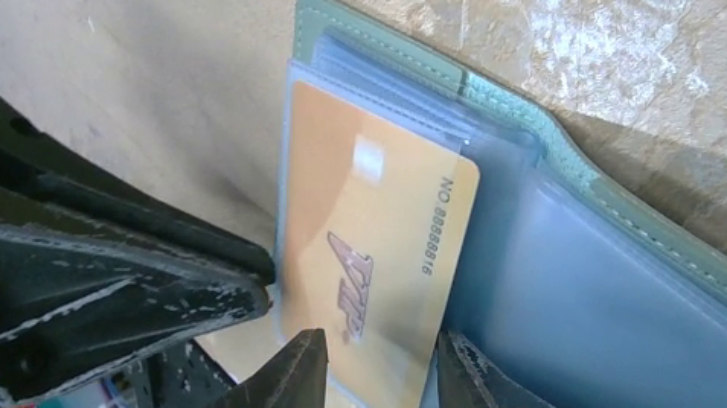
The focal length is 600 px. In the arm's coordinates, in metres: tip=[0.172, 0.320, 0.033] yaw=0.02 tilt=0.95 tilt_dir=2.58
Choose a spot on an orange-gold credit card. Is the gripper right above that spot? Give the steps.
Orange-gold credit card: at (372, 255)
Going straight down, the gripper lands at: (434, 318)
Offset right in the picture ≈ -0.023 m
Offset up in the picture ≈ 0.011 m
Picture right, in the arm's axes = (cos(yaw), sin(yaw)) = (cos(0.02), sin(0.02)) = (1.000, 0.020)
Picture up, in the arm's axes = (-sin(yaw), cos(yaw)) = (-0.020, 1.000)
Move = offset right × picture right + offset up × picture up = -0.023 × (1.000, 0.020) + 0.011 × (-0.020, 1.000) = (-0.023, 0.011) m
Goal = tip + move = (0.172, 0.320) + (-0.023, 0.011) = (0.149, 0.331) m
Distance to move = √((-0.023)² + 0.011²) = 0.025 m
Lined up (within 0.02 m)? 0.025 ≥ 0.02, so no
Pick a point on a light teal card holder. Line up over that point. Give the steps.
Light teal card holder: at (387, 41)
Going straight down, the gripper lands at: (434, 318)
Offset right in the picture ≈ -0.016 m
Offset up in the picture ≈ 0.068 m
Picture right, in the arm's axes = (cos(yaw), sin(yaw)) = (cos(0.02), sin(0.02)) = (1.000, 0.020)
Picture up, in the arm's axes = (-sin(yaw), cos(yaw)) = (-0.020, 1.000)
Move = offset right × picture right + offset up × picture up = -0.016 × (1.000, 0.020) + 0.068 × (-0.020, 1.000) = (-0.017, 0.068) m
Goal = tip + move = (0.172, 0.320) + (-0.017, 0.068) = (0.155, 0.388) m
Distance to move = √((-0.017)² + 0.068²) = 0.070 m
Lined up already (within 0.02 m)? 0.070 ≥ 0.02, so no
